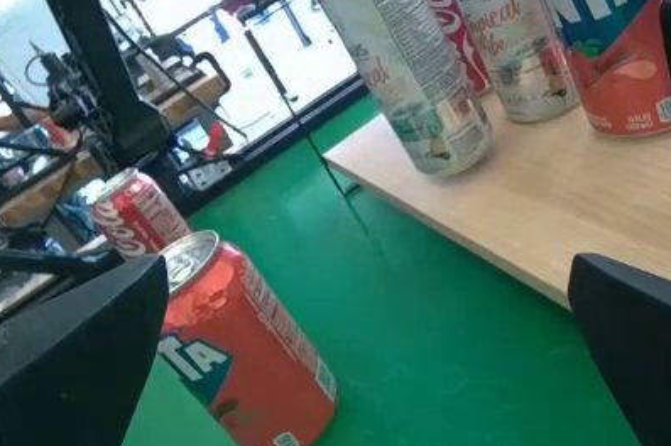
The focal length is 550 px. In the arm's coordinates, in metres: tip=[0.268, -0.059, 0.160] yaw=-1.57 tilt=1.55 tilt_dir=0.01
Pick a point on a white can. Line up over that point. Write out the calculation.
White can: pixel (403, 51)
Spot straight below the gripper: below the picture
Offset right in the picture: about 0.036 m
Offset up in the picture: about 0.223 m
Picture right, in the arm's axes = (cos(yaw), sin(yaw)) = (cos(-1.57), sin(-1.57)) = (0.001, -1.000)
Picture up, in the arm's axes = (-sin(yaw), cos(yaw)) = (1.000, 0.001)
Move = offset right * picture right + offset up * picture up = 0.036 * (0.001, -1.000) + 0.223 * (1.000, 0.001) = (0.223, -0.036) m
New position = tip + move = (0.268, -0.059) + (0.223, -0.036) = (0.491, -0.095) m
Distance to move = sqrt(0.223^2 + (-0.036)^2) = 0.226 m
Lined up before moving (within 0.02 m)? 0.226 >= 0.02, so no
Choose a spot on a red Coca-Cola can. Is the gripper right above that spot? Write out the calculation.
Red Coca-Cola can: pixel (139, 220)
Spot straight below the gripper: below the picture
Offset right in the picture: about -0.222 m
Offset up in the picture: about 0.340 m
Picture right, in the arm's axes = (cos(yaw), sin(yaw)) = (cos(-1.57), sin(-1.57)) = (0.001, -1.000)
Picture up, in the arm's axes = (-sin(yaw), cos(yaw)) = (1.000, 0.001)
Move = offset right * picture right + offset up * picture up = -0.222 * (0.001, -1.000) + 0.340 * (1.000, 0.001) = (0.340, 0.222) m
New position = tip + move = (0.268, -0.059) + (0.340, 0.222) = (0.608, 0.163) m
Distance to move = sqrt(0.340^2 + 0.222^2) = 0.406 m
Lined up (within 0.02 m)? 0.406 >= 0.02, so no
